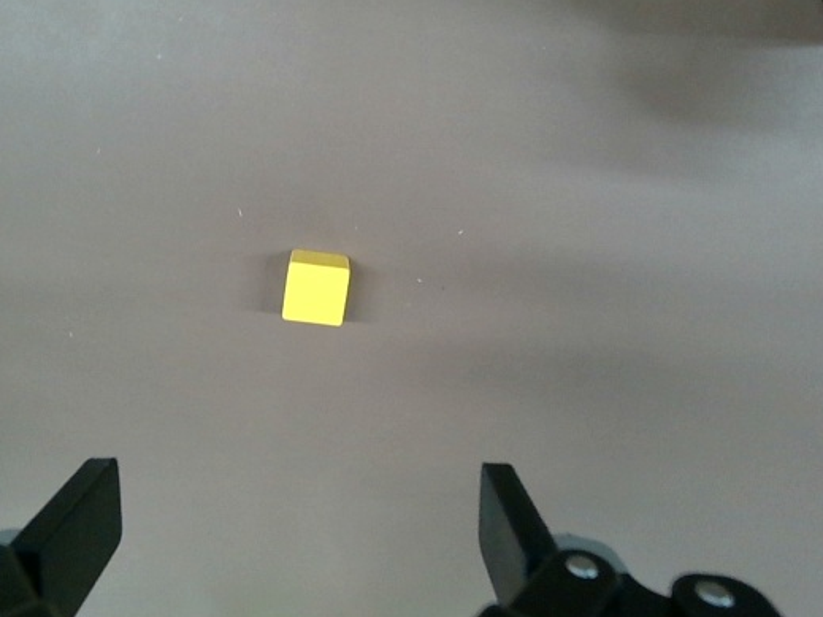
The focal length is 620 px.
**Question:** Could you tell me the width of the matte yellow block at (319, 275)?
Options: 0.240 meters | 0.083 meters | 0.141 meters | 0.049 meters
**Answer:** 0.049 meters

